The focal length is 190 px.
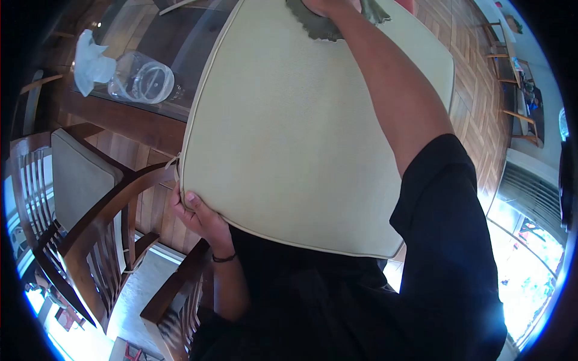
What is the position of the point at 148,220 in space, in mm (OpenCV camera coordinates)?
(-873, 226, 895)

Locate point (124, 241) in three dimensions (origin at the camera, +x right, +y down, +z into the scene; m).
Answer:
(-0.624, 0.217, 0.468)

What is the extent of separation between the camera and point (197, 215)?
0.28 metres

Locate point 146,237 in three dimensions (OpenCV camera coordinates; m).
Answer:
(-0.829, 0.309, 0.814)

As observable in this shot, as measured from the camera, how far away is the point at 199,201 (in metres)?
0.28

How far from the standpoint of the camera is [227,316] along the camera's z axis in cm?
30.4

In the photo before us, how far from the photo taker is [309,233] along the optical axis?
311 millimetres

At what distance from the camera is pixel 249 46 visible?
20.5 centimetres

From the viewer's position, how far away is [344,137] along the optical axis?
26.2 centimetres

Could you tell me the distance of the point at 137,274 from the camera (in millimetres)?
1035

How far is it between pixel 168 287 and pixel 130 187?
362 millimetres

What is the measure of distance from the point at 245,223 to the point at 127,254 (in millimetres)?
651

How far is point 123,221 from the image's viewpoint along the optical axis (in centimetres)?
45.5

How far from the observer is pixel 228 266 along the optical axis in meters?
0.32
